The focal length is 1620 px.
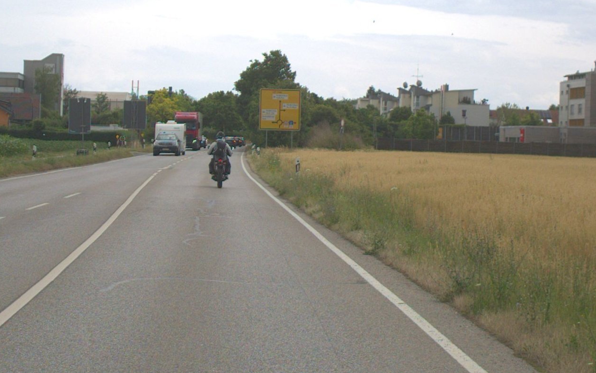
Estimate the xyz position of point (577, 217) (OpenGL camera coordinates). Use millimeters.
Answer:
(3612, -394, -21126)

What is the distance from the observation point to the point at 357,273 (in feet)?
65.7

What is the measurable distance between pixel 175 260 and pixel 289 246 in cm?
406

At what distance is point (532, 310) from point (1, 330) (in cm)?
422

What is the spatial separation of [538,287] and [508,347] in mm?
3190

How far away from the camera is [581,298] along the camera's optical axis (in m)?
14.5

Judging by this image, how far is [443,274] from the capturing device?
18.8 metres

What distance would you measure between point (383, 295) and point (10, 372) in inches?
270

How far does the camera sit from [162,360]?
1150cm

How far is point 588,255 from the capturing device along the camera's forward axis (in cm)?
1796

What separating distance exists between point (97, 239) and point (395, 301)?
984cm

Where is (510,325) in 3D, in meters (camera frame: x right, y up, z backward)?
(1.76, -1.15, -13.57)

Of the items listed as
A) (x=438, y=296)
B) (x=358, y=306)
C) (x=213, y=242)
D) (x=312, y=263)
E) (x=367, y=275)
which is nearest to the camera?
(x=358, y=306)

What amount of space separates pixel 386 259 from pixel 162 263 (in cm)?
361

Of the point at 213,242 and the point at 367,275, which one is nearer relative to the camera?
the point at 367,275

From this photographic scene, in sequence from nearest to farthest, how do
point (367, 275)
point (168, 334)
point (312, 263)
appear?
point (168, 334) < point (367, 275) < point (312, 263)

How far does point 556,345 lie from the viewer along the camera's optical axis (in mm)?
12307

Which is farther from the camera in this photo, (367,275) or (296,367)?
(367,275)

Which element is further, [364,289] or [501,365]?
[364,289]

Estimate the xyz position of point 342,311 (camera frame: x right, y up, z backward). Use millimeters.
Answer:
(418, -1159, -15203)

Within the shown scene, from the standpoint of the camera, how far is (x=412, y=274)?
1998 cm

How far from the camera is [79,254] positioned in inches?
858

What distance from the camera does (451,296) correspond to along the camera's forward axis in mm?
16673
